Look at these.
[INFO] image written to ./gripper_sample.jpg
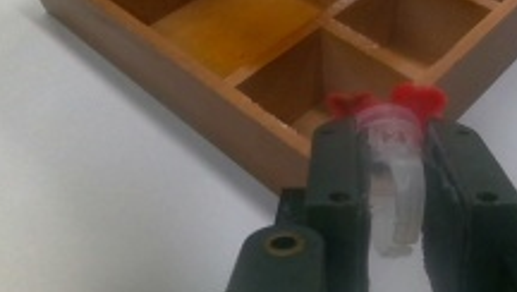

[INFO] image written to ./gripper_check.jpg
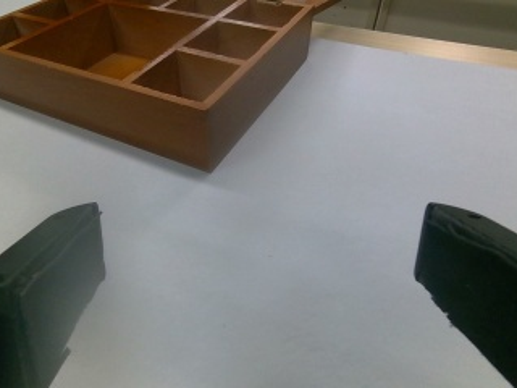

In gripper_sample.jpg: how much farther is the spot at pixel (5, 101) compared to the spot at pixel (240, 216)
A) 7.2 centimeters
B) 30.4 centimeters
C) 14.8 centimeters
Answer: A
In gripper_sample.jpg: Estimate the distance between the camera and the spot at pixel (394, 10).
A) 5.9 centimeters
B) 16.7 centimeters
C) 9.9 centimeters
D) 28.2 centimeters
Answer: D
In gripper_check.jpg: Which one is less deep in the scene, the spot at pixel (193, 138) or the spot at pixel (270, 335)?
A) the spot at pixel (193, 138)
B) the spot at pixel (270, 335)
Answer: B
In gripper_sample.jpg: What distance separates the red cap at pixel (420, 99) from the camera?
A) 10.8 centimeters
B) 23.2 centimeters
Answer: A
